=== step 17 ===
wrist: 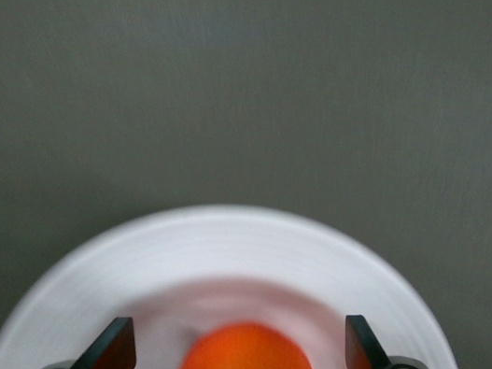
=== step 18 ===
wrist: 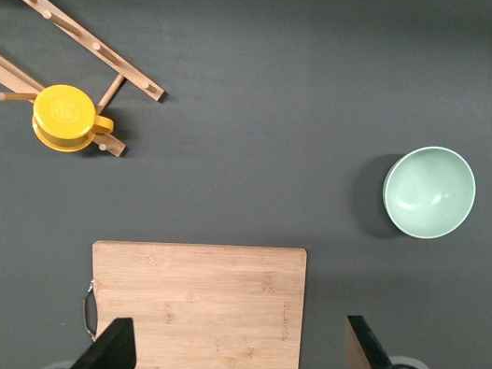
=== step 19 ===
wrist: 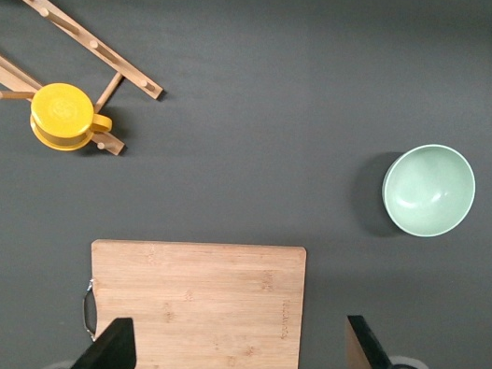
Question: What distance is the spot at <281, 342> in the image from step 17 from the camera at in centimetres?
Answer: 16.1

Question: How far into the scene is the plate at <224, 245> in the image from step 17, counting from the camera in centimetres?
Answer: 16.3

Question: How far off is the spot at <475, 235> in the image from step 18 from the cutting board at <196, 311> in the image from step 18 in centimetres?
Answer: 46.9

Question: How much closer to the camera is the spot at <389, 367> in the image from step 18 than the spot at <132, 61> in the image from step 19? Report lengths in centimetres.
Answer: 43.4

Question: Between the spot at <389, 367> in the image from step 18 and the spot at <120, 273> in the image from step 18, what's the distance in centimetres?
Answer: 52.3

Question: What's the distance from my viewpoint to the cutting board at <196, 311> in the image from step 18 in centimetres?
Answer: 57.2

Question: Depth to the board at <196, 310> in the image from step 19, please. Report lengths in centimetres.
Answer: 57.1

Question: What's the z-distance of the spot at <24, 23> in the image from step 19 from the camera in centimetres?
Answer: 53.6

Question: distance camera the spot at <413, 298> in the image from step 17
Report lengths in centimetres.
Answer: 16.0

